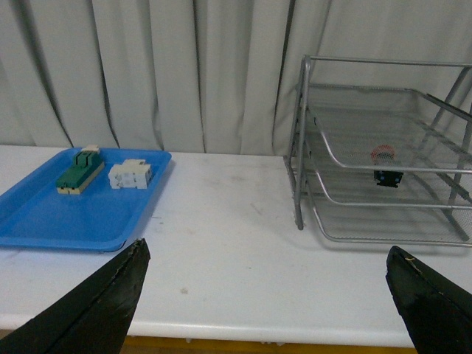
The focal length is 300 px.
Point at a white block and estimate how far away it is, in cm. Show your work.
Pixel: (130, 175)
Endpoints: (108, 174), (151, 174)
Size in the image = 151 - 108 = 43 px
True size ≈ 8.4 cm
Depth = focal length * true size / size in the image = 300 * 8.4 / 43 = 58.6 cm
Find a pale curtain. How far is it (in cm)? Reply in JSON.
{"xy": [184, 73], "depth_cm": 62.8}
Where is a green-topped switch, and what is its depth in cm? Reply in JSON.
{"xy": [80, 170], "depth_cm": 60.7}
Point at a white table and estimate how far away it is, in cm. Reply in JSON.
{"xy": [228, 251], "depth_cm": 46.1}
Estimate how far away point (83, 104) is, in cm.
67.8
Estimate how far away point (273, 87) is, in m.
0.636
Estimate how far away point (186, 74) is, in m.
0.629
